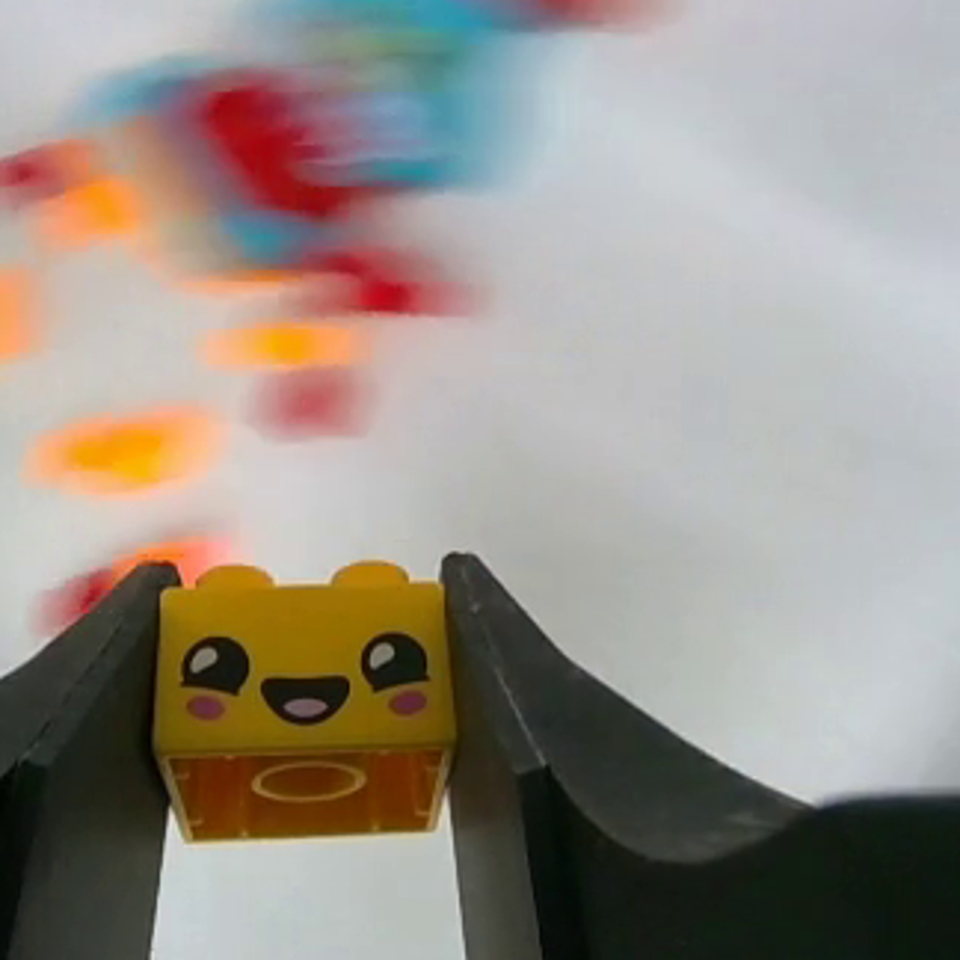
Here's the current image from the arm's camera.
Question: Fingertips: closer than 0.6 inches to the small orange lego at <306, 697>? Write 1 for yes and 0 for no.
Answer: 0

